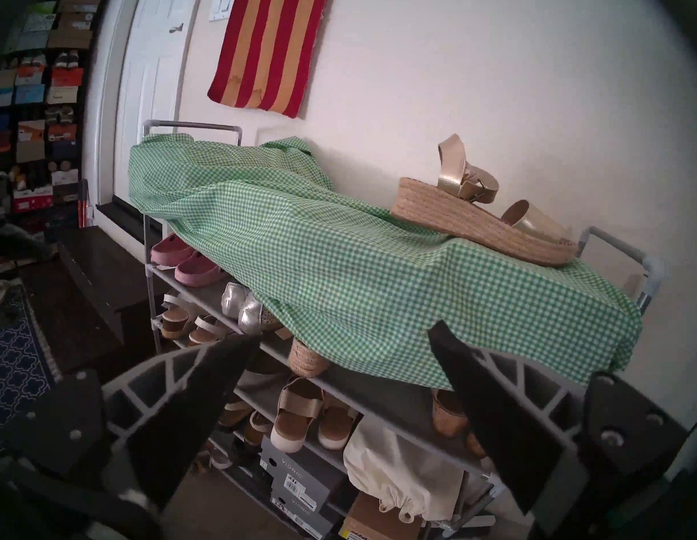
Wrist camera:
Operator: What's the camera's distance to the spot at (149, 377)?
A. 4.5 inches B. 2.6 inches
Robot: B
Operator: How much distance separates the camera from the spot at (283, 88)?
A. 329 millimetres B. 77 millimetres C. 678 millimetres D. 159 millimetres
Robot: C
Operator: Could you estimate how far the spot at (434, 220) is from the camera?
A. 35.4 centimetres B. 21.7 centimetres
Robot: A
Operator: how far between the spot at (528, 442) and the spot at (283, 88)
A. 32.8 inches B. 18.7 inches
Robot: A
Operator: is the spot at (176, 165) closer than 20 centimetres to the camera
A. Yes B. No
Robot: B
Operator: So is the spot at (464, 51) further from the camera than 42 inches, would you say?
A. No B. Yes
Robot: A
